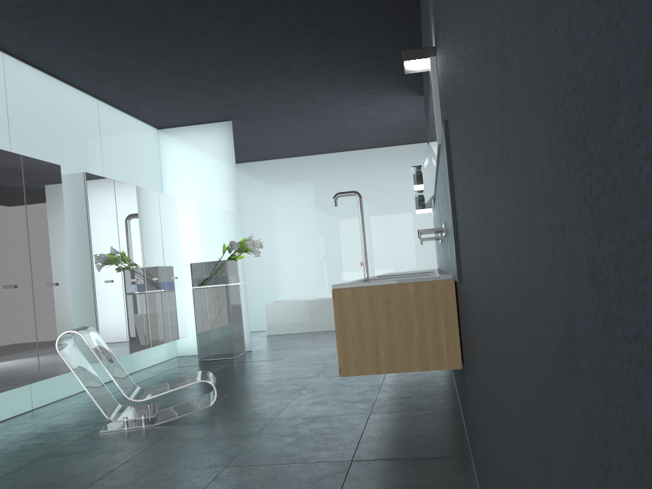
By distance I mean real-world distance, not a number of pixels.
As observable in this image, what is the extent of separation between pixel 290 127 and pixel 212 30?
4774 millimetres

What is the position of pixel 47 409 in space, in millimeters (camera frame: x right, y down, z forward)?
(-2898, 1720, 6844)

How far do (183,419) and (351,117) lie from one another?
693 cm

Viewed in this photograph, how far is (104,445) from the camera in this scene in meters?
5.00

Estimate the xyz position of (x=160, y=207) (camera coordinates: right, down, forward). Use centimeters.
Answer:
(-244, -55, 975)

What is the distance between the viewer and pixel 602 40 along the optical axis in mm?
525

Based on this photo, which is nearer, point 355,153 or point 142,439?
point 142,439

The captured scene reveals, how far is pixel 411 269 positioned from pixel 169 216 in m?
5.91

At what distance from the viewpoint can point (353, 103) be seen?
10406 millimetres

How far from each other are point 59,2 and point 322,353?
564 centimetres

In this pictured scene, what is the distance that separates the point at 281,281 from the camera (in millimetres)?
14499

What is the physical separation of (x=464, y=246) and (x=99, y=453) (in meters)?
3.37

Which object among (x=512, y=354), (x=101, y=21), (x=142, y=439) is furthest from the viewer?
(x=101, y=21)

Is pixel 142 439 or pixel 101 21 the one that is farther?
pixel 101 21

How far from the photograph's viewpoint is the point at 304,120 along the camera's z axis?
1127 centimetres

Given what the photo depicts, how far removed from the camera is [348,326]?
3922mm

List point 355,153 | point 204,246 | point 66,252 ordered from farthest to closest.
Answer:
point 355,153, point 204,246, point 66,252

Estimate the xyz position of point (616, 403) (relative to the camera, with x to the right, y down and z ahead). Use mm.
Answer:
(258, 141, 571)

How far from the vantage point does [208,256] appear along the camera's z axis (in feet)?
35.4

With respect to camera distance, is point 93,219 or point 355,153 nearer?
point 93,219

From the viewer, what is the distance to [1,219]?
20.0 feet

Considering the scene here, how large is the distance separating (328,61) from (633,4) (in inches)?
318

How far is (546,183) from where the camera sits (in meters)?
0.81
